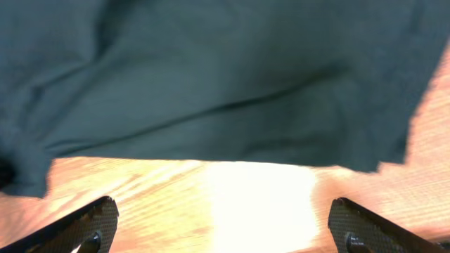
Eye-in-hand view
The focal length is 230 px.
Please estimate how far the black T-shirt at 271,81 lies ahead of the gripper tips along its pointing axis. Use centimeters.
16.7
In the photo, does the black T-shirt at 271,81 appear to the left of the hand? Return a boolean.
False
